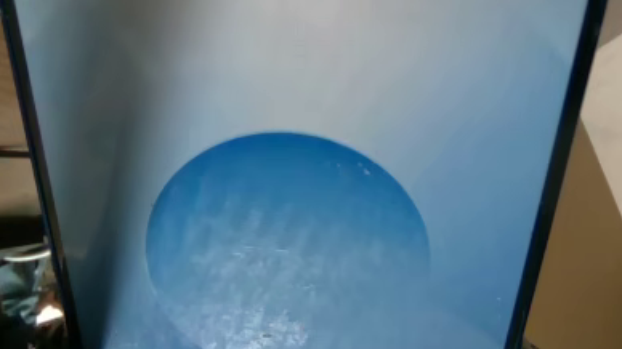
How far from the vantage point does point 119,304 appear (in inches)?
3.27

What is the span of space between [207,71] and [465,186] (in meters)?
0.04

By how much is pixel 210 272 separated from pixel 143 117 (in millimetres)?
26

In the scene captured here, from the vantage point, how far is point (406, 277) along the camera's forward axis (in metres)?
0.08

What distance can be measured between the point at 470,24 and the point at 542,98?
14 millimetres

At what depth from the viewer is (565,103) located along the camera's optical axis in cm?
7.1

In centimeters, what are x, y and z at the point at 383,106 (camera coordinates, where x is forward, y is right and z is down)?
(7.2, 1.0, -0.9)

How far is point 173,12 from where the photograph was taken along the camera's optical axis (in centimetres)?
6.8

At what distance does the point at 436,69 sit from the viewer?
2.76 inches

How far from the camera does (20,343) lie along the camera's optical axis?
1.500 ft

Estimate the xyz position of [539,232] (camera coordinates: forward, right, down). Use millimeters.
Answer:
(78, 34, 9)

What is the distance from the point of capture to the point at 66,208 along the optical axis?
7.7 cm

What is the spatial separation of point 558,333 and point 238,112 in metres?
0.89

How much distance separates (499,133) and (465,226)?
0.048 feet

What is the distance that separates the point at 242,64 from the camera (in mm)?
70

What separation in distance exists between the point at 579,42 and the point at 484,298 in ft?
0.13

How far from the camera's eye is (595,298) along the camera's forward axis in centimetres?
84.8

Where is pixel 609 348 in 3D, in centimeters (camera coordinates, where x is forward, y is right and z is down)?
(83.7, 47.8, 27.9)
